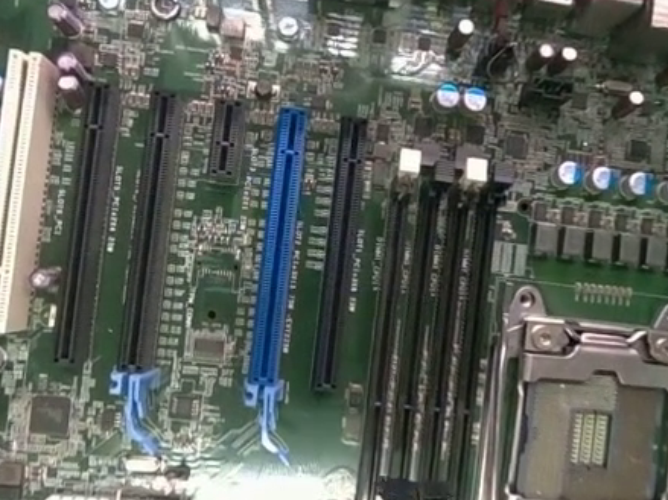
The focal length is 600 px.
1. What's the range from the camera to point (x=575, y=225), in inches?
about 8 in
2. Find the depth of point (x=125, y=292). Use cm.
about 20 cm
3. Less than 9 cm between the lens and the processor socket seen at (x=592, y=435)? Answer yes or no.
no
